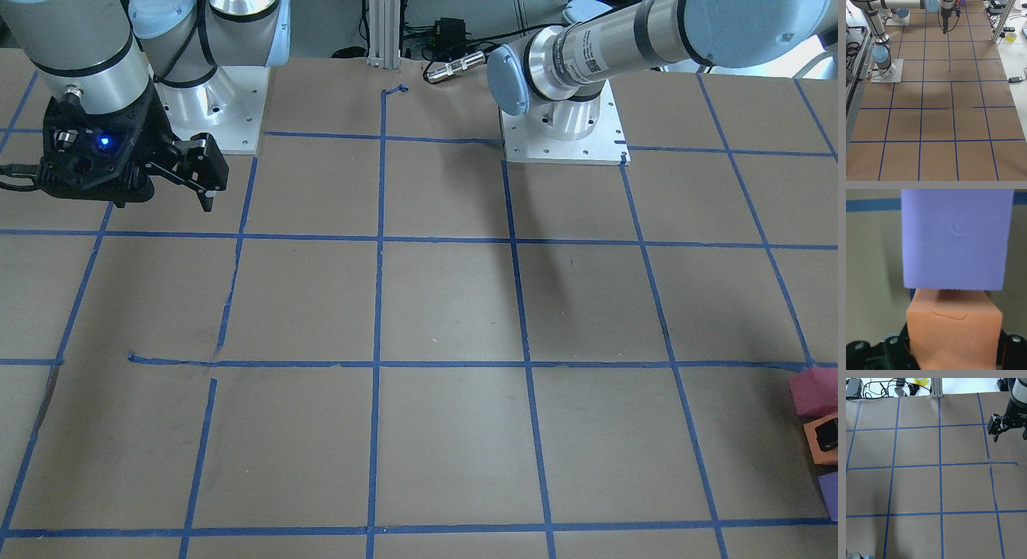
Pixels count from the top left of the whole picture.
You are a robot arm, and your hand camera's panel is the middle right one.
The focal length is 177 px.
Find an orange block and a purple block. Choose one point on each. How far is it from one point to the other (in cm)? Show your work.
Orange block: at (955, 336), depth: about 11.2 cm
Purple block: at (955, 237), depth: about 9.7 cm
Gap across the image: about 5.9 cm
Depth gap = 11.2 - 9.7 = 1.5 cm
Straight-line distance = sqrt(gap across the image^2 + depth gap^2) = sqrt(5.9^2 + 1.5^2) = 6.1 cm
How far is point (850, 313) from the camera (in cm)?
18.3
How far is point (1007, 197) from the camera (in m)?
0.091
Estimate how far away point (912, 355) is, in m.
0.085
